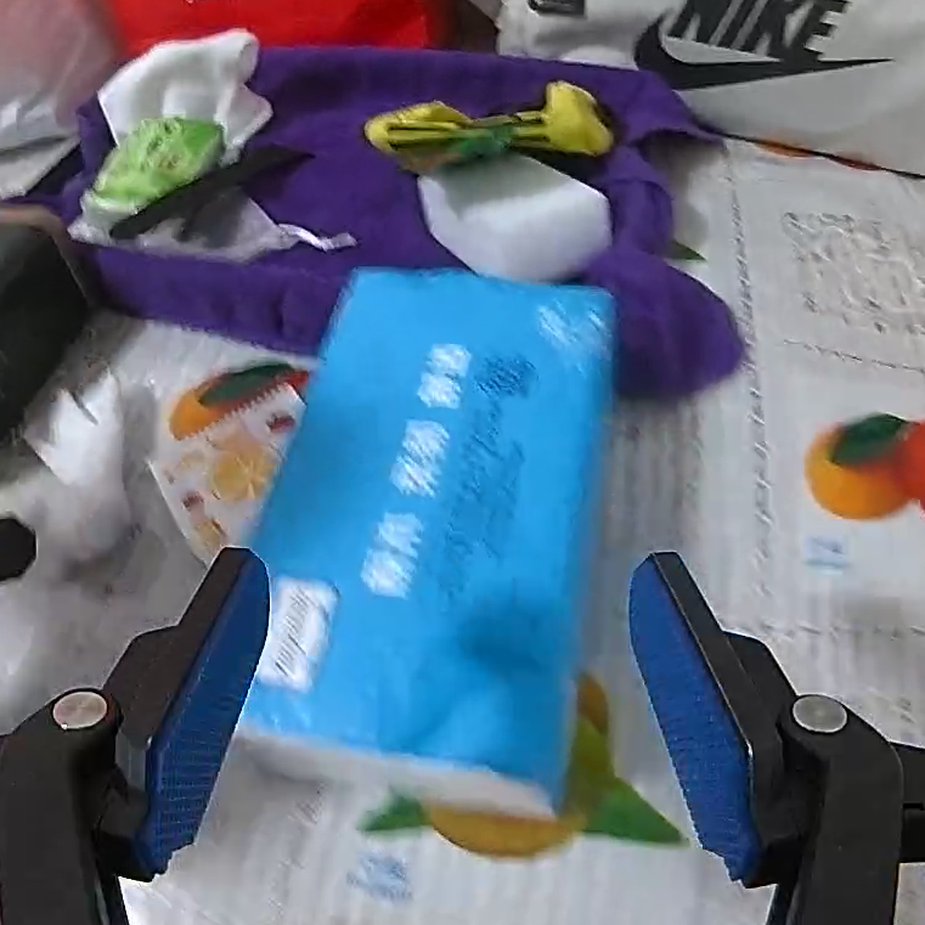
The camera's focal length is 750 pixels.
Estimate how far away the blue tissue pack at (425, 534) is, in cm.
19.0
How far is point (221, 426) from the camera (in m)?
0.28
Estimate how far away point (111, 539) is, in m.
0.25
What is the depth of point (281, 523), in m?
0.19
